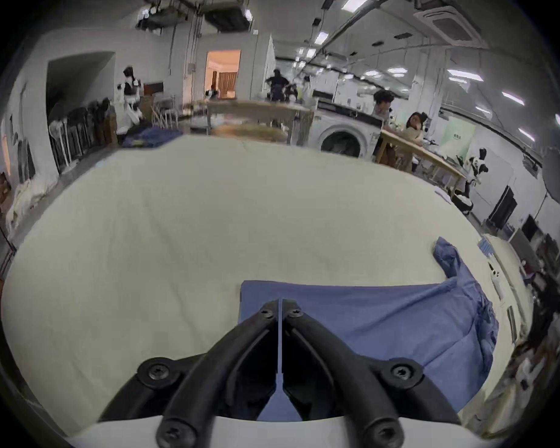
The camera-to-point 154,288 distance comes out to 7.4 inches.
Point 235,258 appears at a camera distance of 10.1 inches.
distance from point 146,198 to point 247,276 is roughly 12.0 inches
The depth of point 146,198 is 12.6 inches.
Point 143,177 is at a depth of 15.1 inches.
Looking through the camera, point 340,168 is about 25.7 inches away.
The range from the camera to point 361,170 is 27.6 inches.
